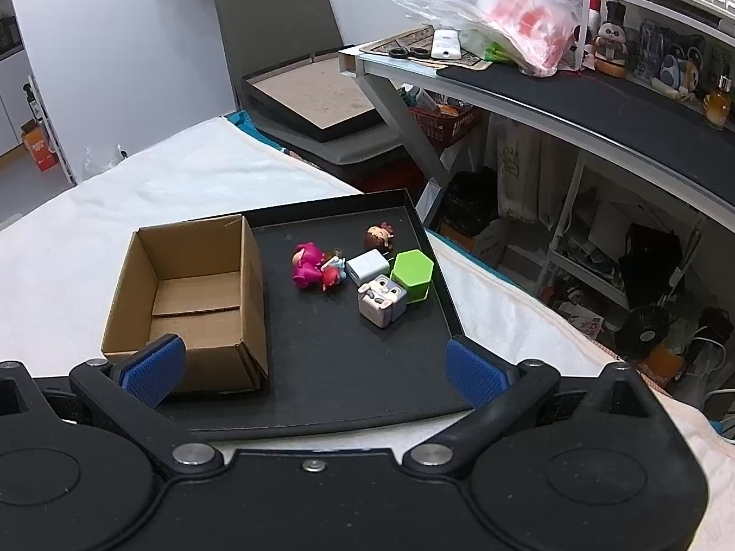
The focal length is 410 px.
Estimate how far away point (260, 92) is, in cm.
99.4
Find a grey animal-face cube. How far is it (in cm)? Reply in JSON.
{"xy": [381, 300], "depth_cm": 47.0}
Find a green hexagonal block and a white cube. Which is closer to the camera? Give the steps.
Green hexagonal block: at (412, 274), depth ≈ 48.0 cm
White cube: at (368, 266), depth ≈ 54.1 cm
Compare the depths: 48.0 < 54.1
Closer: green hexagonal block
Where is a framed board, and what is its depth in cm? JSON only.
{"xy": [314, 100], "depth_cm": 102.1}
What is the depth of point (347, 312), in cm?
51.6
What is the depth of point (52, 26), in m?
1.302
